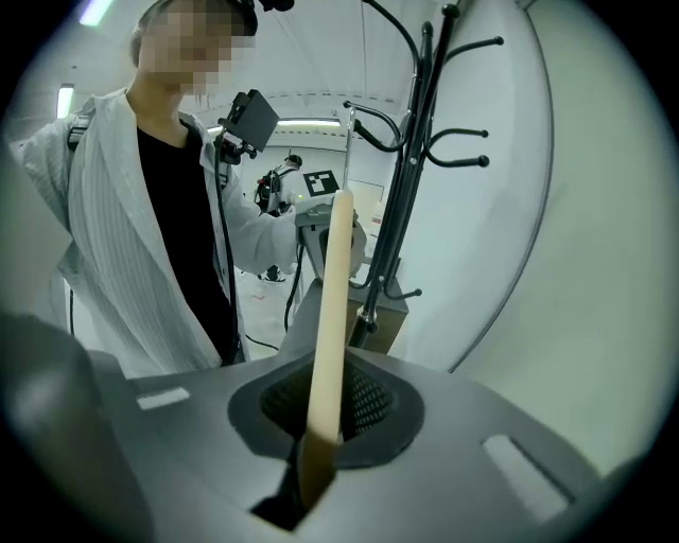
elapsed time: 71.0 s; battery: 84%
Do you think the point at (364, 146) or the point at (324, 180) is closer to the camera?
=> the point at (324, 180)
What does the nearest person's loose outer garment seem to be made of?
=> It seems to be made of fabric.
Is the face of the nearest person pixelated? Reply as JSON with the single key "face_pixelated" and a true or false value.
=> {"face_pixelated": true}
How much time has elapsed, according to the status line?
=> 71.0 s
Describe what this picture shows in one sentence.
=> A fisheye view shows a pale rod rising from an opening in a grey device, with a person in a loose white shirt on the left, a black coat rack on the right and another person in the background.
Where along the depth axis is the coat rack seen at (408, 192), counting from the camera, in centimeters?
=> 26.8 centimetres
